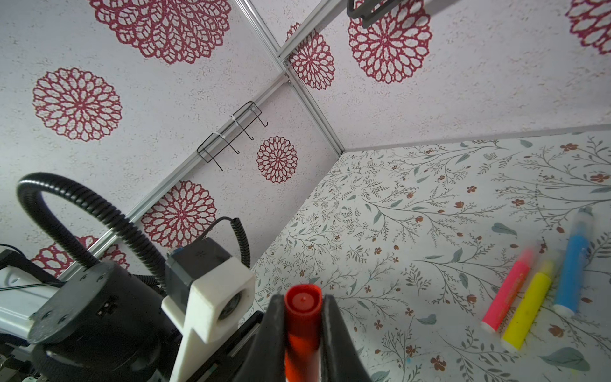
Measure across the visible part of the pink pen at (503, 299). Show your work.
Actual size ≈ 12.4 cm
Endpoints: (486, 331), (532, 248)
Size in pixels = √((532 − 486)² + (331 − 248)²) = 95 px
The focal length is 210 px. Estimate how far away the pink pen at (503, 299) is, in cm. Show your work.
Distance from the camera = focal length × actual size ÷ size in pixels = 210 × 12.4 ÷ 95 = 27.4 cm
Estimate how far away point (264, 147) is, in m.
0.802
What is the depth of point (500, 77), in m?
0.422
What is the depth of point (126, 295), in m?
0.164
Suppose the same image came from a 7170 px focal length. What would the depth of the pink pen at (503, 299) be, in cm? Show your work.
Distance from the camera = focal length × actual size ÷ size in pixels = 7170 × 12.4 ÷ 95 = 935.9 cm
